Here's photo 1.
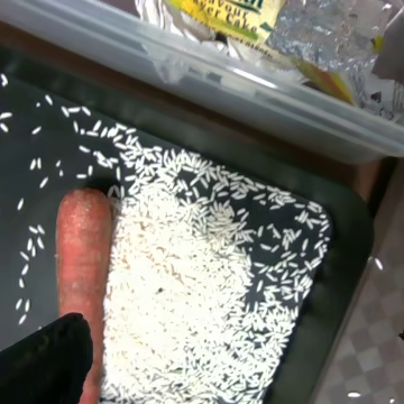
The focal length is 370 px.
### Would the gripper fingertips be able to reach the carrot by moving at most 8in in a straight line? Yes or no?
Yes

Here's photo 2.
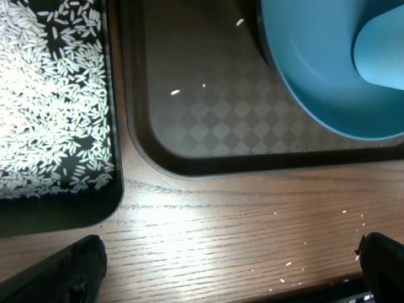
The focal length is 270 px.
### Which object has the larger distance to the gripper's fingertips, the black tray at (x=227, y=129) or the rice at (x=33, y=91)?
rice

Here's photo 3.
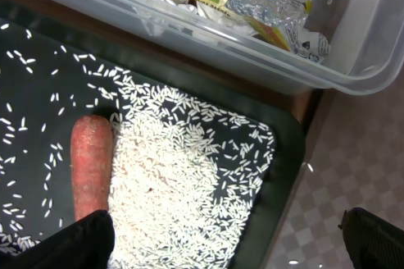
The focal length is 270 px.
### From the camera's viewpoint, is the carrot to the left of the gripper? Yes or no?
Yes

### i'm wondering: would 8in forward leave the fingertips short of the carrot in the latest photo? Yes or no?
No

